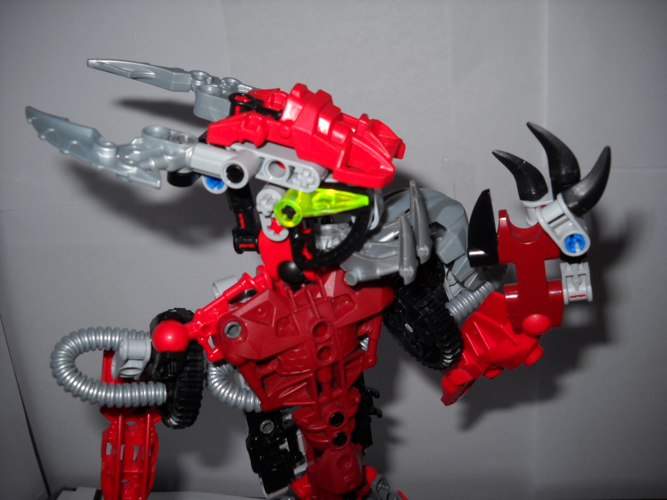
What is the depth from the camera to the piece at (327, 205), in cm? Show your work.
Edges: (276, 220), (366, 194)
True span across the view ≈ 2.5 cm
Span in the image = sqrt((366 - 276)^2 + (220 - 194)^2) = 94 px
Focal length ≈ 730 px
Depth = focal length * true span / span in the image = 730 * 2.5 / 94 = 19.4 cm
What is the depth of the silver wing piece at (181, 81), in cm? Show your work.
Edges: (92, 59), (244, 92)
True span across the view ≈ 4.6 cm
Span in the image = sqrt((244 - 92)^2 + (92 - 59)^2) = 156 px
Depth = focal length * true span / span in the image = 730 * 4.6 / 156 = 21.5 cm
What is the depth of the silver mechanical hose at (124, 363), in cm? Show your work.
Edges: (57, 383), (163, 383)
True span across the view ≈ 3.1 cm
Span in the image = 163 - 57 = 106 px
Depth = focal length * true span / span in the image = 730 * 3.1 / 106 = 21.3 cm
